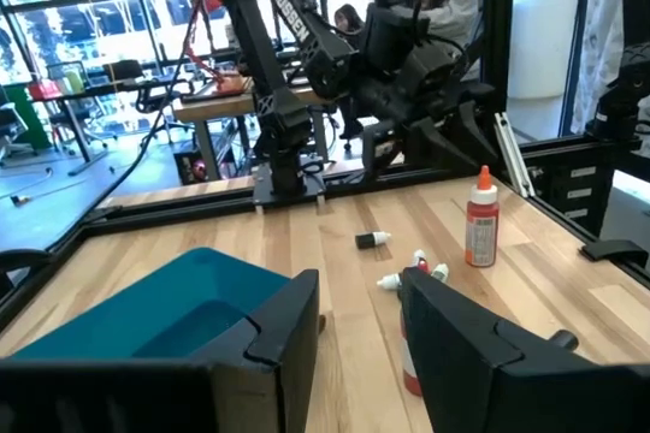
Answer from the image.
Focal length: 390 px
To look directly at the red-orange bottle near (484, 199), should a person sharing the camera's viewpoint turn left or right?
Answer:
right
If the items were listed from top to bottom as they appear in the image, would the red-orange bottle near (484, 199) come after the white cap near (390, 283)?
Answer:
no
